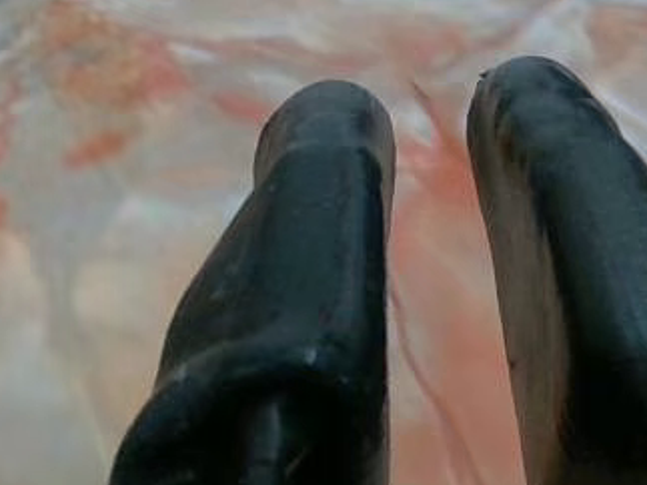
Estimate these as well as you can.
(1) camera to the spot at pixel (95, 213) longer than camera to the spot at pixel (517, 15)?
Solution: No.
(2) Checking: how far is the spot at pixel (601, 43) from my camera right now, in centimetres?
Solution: 34.4
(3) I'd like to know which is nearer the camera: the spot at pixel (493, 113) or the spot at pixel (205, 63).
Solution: spot at pixel (493, 113)
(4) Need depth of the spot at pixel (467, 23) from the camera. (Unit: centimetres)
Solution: 37.2
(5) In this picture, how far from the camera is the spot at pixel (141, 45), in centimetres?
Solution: 38.1
